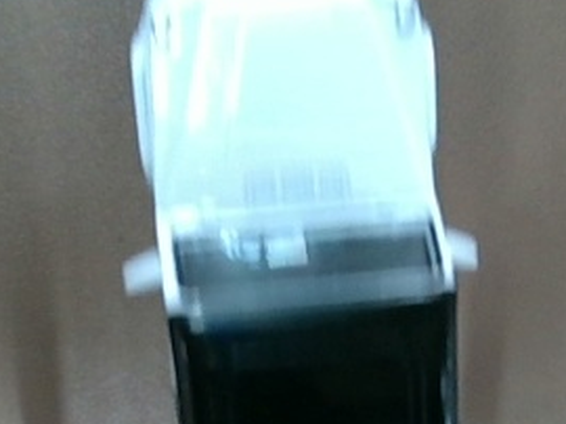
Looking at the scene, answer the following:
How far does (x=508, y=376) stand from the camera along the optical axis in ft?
0.561

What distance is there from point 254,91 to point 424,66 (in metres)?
0.036

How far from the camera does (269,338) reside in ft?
0.408

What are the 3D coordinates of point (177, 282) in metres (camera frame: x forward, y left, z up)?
(0.126, 0.016, -0.011)

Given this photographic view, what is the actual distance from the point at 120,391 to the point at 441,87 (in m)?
0.088

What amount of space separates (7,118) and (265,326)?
0.068 metres

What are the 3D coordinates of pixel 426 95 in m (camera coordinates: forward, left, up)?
(0.150, -0.026, 0.021)

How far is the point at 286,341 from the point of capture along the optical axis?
0.125 metres

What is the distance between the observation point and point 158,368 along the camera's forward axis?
0.536 ft

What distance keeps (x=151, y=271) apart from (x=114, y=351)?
1.8cm

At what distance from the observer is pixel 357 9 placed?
0.444ft

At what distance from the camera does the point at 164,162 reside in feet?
0.435

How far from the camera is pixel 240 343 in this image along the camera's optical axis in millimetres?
124

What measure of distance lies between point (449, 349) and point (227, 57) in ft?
0.191

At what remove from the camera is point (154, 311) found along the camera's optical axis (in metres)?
0.162

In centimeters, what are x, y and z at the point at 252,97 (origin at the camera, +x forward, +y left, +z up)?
(13.3, 0.5, 1.8)

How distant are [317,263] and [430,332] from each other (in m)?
0.021

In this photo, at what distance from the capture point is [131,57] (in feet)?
0.513
